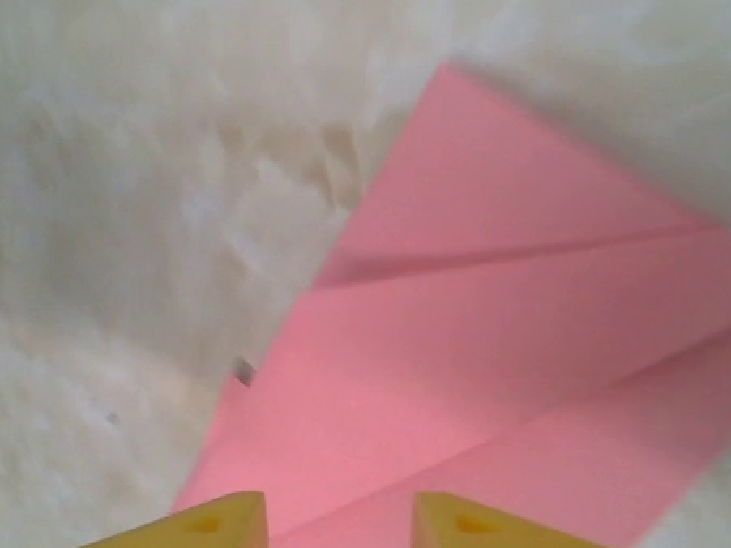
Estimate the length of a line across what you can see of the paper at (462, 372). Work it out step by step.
True size ≈ 9.2 cm
Edges: (319, 276), (665, 508)
Size in the image = √((665 - 319)² + (508 - 276)²) = 417 px
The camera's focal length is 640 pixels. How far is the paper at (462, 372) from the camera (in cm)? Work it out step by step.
Distance from the camera = focal length × true size / size in the image = 640 × 9.2 / 417 = 14.1 cm
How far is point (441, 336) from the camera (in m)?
0.148
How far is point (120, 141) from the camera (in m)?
0.206
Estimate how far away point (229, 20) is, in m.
0.181
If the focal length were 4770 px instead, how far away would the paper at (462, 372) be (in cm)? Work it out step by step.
Distance from the camera = focal length × true size / size in the image = 4770 × 9.2 / 417 = 105.2 cm
